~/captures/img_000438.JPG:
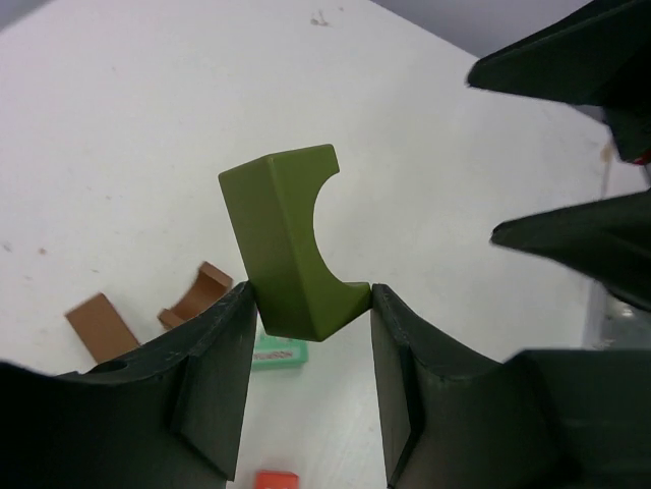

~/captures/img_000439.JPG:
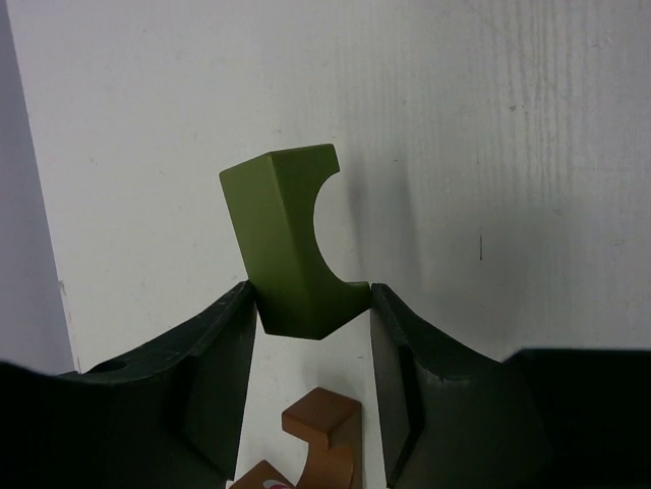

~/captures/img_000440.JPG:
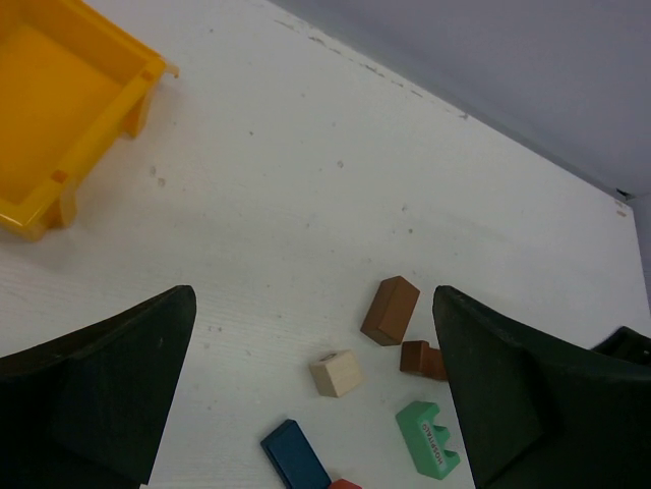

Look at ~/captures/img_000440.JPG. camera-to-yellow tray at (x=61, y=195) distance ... 0.224 m
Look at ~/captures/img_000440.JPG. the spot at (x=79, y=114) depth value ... 0.305 m
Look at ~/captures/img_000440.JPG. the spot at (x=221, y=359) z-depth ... 0.313 m
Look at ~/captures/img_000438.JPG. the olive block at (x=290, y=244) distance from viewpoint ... 0.137 m
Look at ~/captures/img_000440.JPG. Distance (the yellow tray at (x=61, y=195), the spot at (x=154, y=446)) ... 0.174 m
